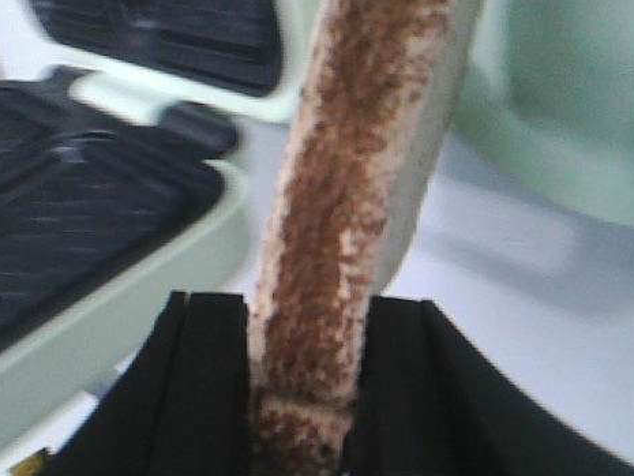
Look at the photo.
[INFO] the brown-crusted square white bread slice near x=371, y=162 depth estimate: 9 centimetres
[INFO] the point at x=315, y=330 range from camera: 9 centimetres
[INFO] front-most of the point at x=23, y=246, the point at x=205, y=434: the point at x=205, y=434
[INFO] range to the point at x=213, y=12: 24 centimetres
[INFO] distance the brown-crusted square white bread slice near x=371, y=162 to the point at x=205, y=434: 4 centimetres
